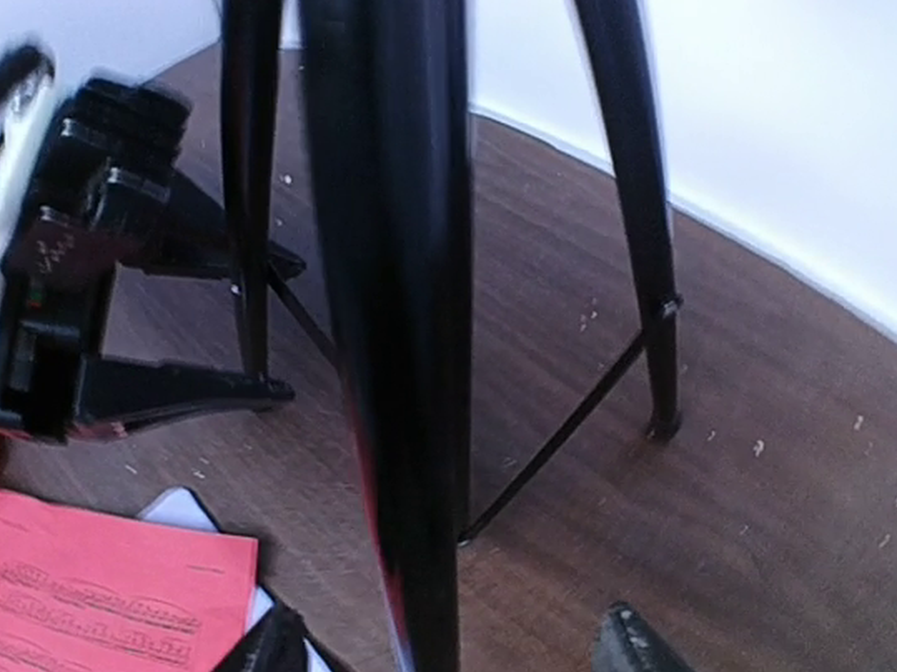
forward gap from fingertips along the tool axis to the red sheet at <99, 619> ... 9.9 centimetres
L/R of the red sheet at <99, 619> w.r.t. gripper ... left
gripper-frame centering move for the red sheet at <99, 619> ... 19.2 centimetres left and 15.8 centimetres down
